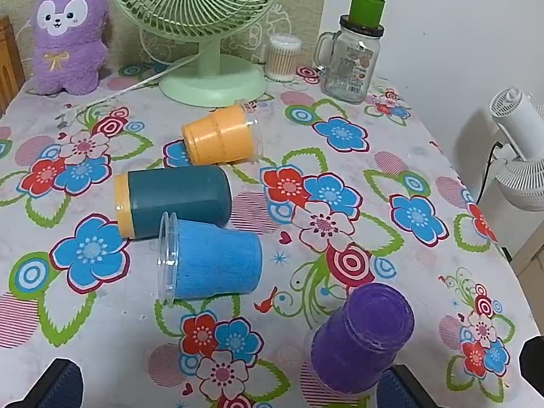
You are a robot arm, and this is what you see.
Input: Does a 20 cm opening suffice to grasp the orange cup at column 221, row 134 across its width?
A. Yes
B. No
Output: A
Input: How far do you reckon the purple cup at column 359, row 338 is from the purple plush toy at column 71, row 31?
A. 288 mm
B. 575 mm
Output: B
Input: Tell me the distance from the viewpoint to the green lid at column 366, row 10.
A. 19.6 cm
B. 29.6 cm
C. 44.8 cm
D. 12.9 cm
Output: C
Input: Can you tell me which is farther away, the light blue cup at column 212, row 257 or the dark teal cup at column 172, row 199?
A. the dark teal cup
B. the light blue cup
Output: A
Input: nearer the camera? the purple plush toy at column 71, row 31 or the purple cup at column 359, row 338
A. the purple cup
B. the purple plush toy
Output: A
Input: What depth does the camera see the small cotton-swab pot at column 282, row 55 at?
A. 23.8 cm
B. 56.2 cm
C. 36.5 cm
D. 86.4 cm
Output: B
